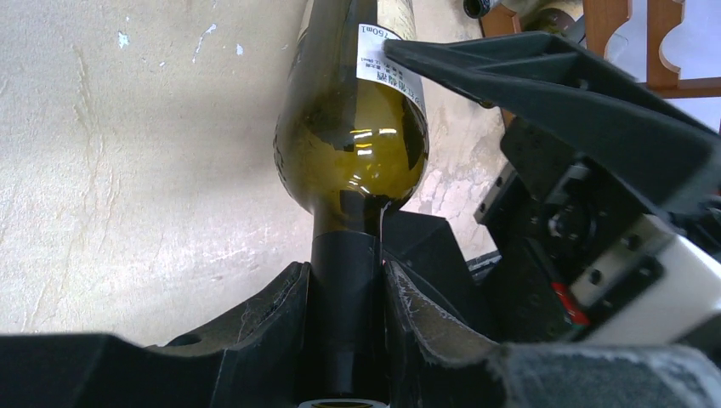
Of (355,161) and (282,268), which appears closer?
(355,161)

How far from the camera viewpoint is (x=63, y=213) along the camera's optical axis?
20.9 centimetres

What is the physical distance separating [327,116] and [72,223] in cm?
17.7

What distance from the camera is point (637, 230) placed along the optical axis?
13.2cm

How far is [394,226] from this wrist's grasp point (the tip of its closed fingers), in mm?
70

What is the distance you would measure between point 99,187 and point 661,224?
0.920 feet

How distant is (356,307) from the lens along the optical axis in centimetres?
9.4

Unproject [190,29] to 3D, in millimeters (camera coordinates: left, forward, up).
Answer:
(114, 235, 116)

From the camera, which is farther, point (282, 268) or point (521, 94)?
point (282, 268)

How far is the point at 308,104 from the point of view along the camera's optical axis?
148 millimetres

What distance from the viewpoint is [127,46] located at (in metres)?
0.215

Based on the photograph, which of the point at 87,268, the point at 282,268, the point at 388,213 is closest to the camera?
the point at 388,213

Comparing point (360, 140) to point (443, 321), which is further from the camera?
point (360, 140)

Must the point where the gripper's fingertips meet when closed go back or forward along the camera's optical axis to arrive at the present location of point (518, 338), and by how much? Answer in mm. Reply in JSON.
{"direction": "forward", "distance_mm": 21}

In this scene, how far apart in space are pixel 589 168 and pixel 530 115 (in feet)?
0.147

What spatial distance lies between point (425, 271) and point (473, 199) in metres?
0.330

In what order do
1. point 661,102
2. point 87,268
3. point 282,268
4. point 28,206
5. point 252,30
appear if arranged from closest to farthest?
point 661,102 < point 28,206 < point 87,268 < point 252,30 < point 282,268

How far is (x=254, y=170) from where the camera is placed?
0.282 meters

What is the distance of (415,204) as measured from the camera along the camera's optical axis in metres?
0.417

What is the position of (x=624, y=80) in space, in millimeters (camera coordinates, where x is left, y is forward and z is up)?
(-95, 132, 47)

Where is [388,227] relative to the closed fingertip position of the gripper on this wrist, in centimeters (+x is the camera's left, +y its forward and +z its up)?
(-2.1, 6.2, 1.4)

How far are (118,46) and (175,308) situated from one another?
17.4cm

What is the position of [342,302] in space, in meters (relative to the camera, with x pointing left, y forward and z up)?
(0.007, 0.113, -0.029)

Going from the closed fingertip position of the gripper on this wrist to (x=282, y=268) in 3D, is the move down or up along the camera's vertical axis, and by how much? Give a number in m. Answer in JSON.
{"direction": "down", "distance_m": 0.027}

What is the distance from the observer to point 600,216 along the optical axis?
0.151 metres

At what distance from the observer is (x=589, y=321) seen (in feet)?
0.479

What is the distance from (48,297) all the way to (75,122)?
0.103 m
